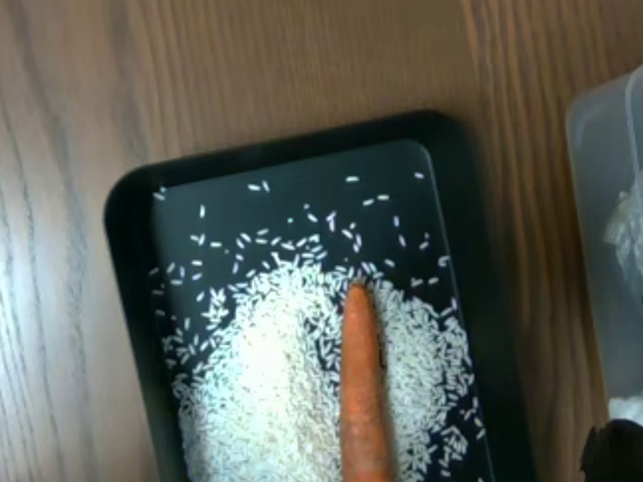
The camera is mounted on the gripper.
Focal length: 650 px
The spot at [451, 187] appears at a camera distance of 14.4 inches.
The spot at [417, 70] lies at roughly 14.5 inches from the camera.
Relative to the camera, the spot at [66, 459] sits at a depth of 13.6 inches.
From the lens, the spot at [534, 272] is about 15.0 inches away.
The spot at [399, 475] lies at roughly 14.5 inches from the camera.
The camera is separated from the spot at [403, 419] by 14.5 inches.
From the lens, the spot at [610, 68] is about 15.2 inches away.
The segment joining the spot at [417, 70] and the spot at [66, 459] has a length of 11.5 inches.
